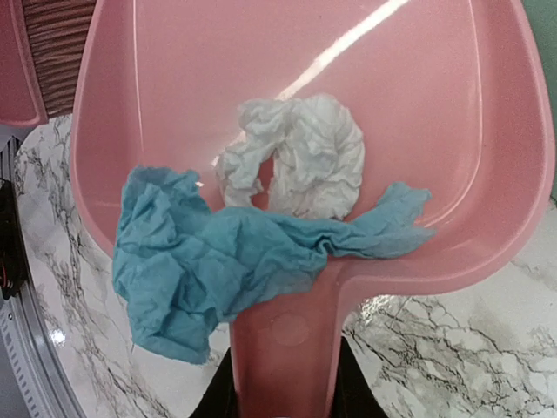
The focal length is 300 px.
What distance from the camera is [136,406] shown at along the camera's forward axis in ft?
0.702

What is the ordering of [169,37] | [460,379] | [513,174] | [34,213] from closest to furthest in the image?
[513,174] → [169,37] → [460,379] → [34,213]

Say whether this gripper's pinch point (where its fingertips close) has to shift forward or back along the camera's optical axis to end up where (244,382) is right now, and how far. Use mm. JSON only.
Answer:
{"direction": "back", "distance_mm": 27}

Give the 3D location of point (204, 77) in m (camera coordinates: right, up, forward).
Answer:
(-0.022, 0.043, 0.092)

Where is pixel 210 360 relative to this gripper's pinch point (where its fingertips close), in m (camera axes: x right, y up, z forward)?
(-0.050, -0.070, 0.120)

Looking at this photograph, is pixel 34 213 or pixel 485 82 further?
pixel 34 213

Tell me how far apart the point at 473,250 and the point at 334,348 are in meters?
0.043

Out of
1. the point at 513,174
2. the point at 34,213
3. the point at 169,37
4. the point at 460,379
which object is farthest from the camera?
the point at 34,213

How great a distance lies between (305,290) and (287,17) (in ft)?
0.273

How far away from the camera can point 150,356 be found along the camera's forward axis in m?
0.226

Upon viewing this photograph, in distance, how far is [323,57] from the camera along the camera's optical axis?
0.085 metres

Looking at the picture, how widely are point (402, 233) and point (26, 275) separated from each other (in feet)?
1.416

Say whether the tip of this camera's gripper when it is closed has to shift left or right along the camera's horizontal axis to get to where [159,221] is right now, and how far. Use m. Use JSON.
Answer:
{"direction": "left", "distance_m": 0.025}

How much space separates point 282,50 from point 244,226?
0.192 feet

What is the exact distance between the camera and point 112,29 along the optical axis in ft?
0.281

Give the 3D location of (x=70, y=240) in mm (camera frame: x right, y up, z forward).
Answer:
(-232, -39, 291)

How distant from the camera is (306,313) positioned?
65mm

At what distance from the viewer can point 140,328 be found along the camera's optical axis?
0.167 ft

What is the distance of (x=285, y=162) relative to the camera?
92 millimetres

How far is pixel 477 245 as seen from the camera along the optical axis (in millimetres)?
65

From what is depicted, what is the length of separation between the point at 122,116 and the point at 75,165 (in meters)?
0.026

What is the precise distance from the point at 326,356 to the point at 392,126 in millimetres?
67

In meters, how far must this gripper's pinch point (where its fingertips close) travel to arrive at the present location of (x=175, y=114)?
0.090

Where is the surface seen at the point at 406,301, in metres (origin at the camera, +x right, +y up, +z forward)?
(0.097, -0.068, 0.194)

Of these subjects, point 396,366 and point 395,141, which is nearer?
point 395,141

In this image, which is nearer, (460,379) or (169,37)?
(169,37)

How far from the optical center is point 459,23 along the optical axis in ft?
0.245
